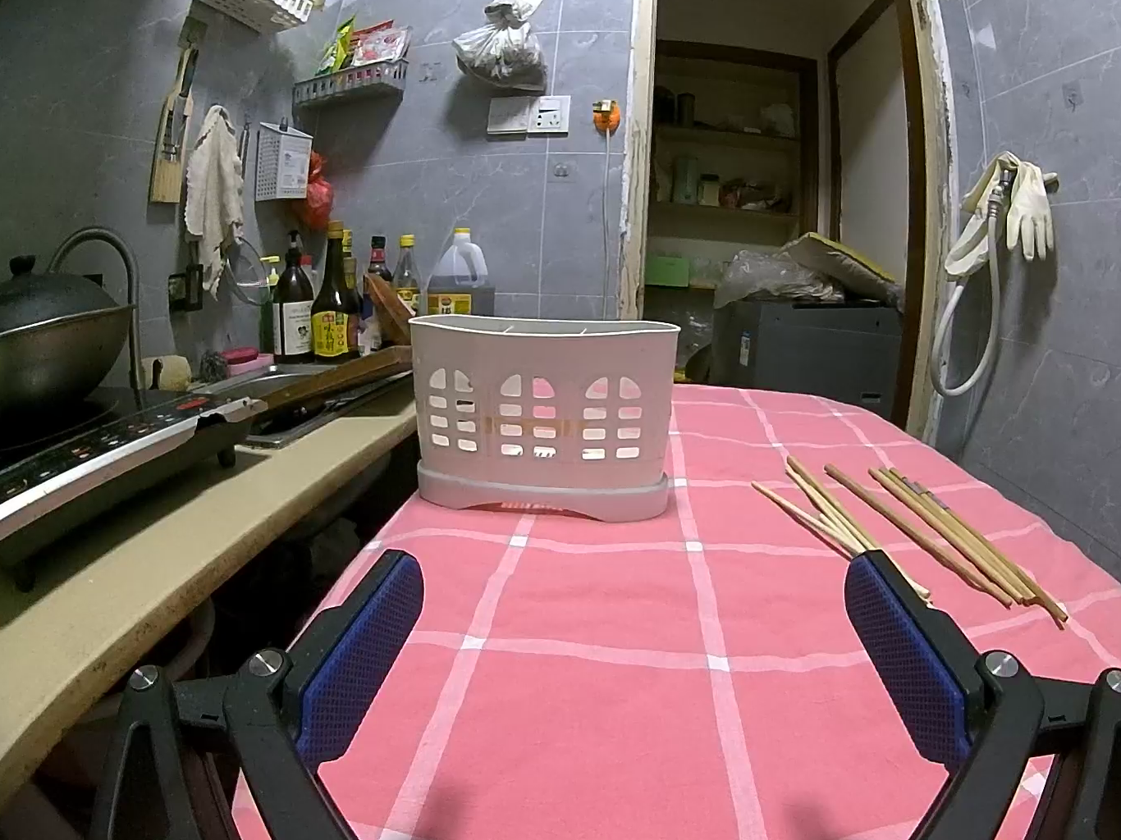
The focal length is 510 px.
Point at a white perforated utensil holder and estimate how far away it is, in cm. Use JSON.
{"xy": [555, 415], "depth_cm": 32.1}
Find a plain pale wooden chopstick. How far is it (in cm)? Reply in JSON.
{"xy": [888, 481], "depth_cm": 40.5}
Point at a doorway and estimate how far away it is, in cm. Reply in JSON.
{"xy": [811, 156], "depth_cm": 200.6}
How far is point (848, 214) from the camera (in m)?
1.854
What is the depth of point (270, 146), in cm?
71.3
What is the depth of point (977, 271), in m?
0.901
